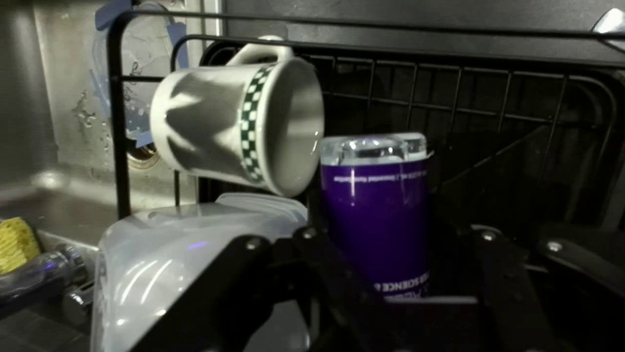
If I nudge the checkered-rim mug closer to the bottle at x=374, y=165, which way does it travel in the photo, left or right?
1) right
2) left
1) right
From the camera's view, which of the two is not the rightmost: the checkered-rim mug or the bottle at x=374, y=165?
1) the checkered-rim mug
2) the bottle
1) the checkered-rim mug
Sorting by position in the frame with the highest in the image listed first, which of the bottle at x=374, y=165 or the checkered-rim mug comes first?
1) the checkered-rim mug
2) the bottle
1) the checkered-rim mug
